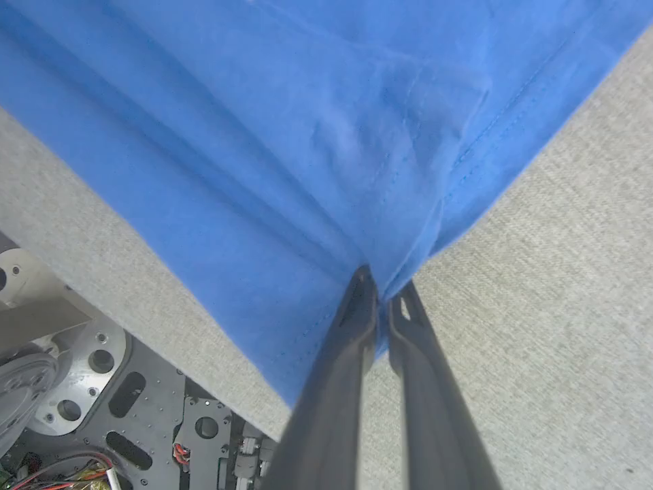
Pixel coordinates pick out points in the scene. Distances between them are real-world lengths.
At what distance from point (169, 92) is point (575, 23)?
13.9 centimetres

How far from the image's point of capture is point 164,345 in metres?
0.149

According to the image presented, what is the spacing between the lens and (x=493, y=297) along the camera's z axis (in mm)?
119

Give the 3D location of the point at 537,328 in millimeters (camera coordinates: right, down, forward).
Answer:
(80, 32, 119)

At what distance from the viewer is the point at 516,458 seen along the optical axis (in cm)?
12.9

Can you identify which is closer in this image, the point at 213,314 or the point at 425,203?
the point at 425,203

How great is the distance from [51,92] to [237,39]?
7.5 cm

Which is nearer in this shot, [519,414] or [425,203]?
[425,203]

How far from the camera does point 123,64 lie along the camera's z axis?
0.123 m

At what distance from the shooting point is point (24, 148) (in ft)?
0.470

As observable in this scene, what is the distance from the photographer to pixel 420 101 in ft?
0.345

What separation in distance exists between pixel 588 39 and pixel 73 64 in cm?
18.2

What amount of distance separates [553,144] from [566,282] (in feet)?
0.166

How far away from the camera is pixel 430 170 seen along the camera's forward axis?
10.5 centimetres

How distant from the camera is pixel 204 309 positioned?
0.144m

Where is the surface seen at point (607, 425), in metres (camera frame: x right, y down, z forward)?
(0.114, 0.074, 0.121)

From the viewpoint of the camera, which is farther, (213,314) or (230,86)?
(213,314)

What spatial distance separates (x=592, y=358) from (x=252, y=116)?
6.06 inches

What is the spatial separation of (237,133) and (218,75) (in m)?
0.019

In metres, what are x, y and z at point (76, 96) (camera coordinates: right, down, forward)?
(-0.090, -0.054, 0.130)

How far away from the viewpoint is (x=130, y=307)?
15.1 centimetres
